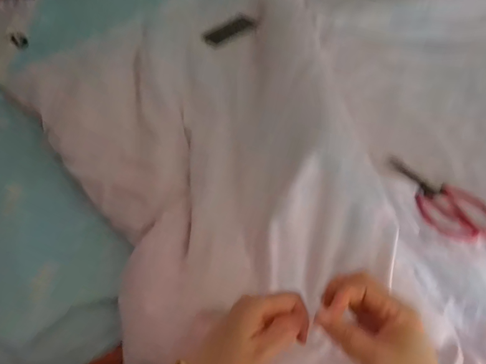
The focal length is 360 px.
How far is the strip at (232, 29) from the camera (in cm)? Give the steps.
Opposite edges: (204, 42), (253, 18)
Real size ~ 14.1 cm
Size in pixels = sqrt((253 - 204)**2 + (42 - 18)**2) = 55 px
Depth = focal length * real size / size in pixels = 360 * 14.1 / 55 = 92.3 cm
